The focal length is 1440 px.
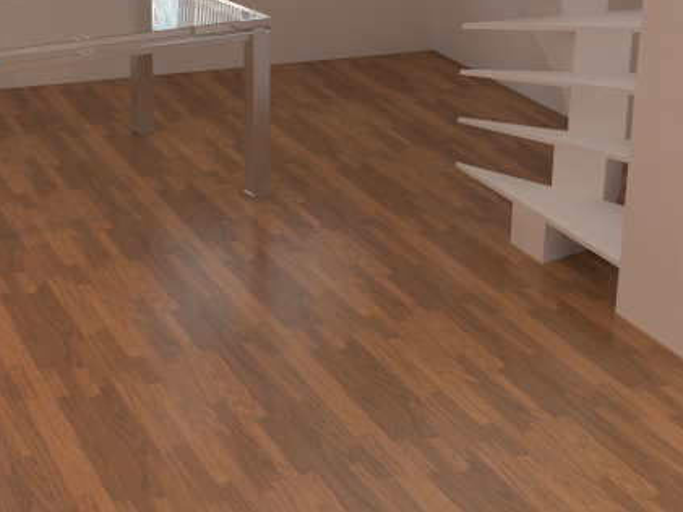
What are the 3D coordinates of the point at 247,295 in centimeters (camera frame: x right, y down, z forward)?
(-32, 13, 498)

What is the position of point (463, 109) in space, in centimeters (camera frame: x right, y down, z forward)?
(61, -73, 713)

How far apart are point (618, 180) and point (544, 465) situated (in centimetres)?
187

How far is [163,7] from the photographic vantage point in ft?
18.8

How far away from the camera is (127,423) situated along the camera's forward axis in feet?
13.6

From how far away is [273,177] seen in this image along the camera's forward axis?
20.1 feet

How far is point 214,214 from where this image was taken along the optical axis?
5.69 metres

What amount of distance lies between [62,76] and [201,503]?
161 inches

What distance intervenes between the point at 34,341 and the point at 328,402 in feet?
3.30

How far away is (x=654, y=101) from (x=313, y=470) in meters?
1.62

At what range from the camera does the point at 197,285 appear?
5048 mm

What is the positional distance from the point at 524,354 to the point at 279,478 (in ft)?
3.51

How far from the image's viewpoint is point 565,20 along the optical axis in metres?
5.67

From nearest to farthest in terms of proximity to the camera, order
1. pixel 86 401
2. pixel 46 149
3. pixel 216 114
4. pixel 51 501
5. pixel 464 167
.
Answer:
pixel 51 501, pixel 86 401, pixel 464 167, pixel 46 149, pixel 216 114

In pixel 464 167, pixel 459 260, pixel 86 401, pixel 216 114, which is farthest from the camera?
pixel 216 114

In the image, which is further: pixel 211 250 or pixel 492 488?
pixel 211 250

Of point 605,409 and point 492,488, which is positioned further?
point 605,409

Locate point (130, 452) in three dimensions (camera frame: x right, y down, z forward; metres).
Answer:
(-0.57, 0.53, 4.00)

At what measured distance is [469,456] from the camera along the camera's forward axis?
4006 mm

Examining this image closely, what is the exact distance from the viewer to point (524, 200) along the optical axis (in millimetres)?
5386

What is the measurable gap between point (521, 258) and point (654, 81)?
1.06 metres

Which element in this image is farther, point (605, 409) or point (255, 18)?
point (255, 18)

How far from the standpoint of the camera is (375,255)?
210 inches
